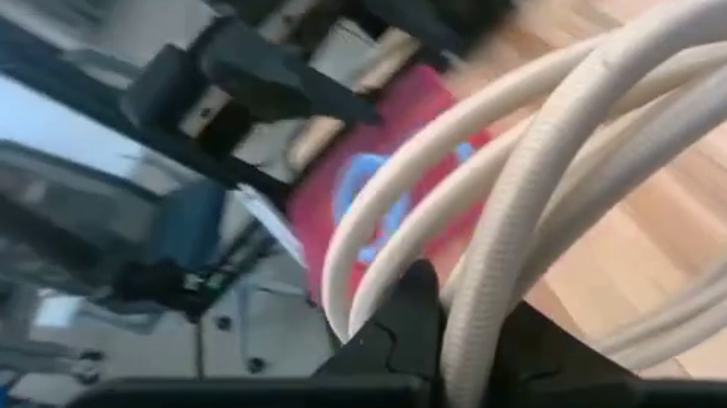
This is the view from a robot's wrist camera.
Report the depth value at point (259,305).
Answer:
219.6 centimeters or so.
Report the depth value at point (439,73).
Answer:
64.7 centimeters or so.
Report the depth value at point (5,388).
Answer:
297.7 centimeters or so.
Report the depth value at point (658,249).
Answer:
36.1 centimeters or so.
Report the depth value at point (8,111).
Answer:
294.7 centimeters or so.
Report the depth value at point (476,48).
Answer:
61.9 centimeters or so.
